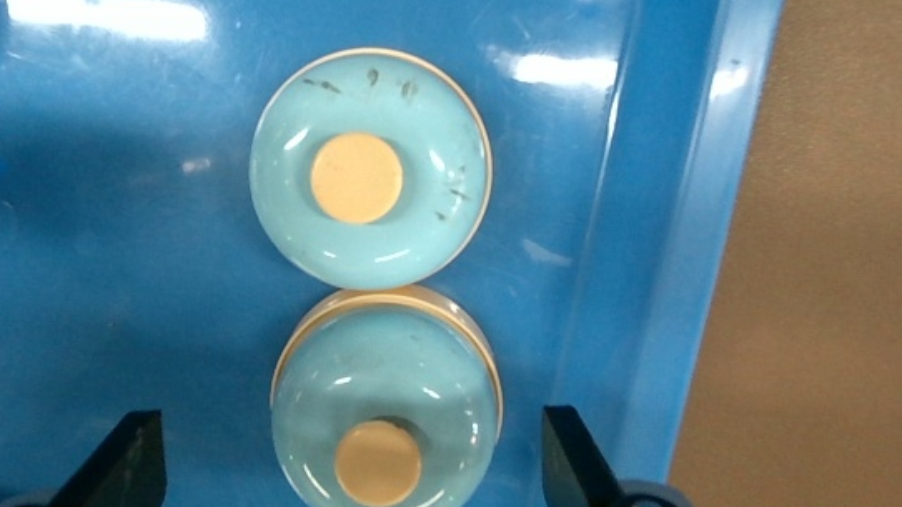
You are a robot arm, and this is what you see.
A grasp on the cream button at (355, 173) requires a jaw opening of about two centimetres.
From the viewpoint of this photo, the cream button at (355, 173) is fourteen centimetres away.
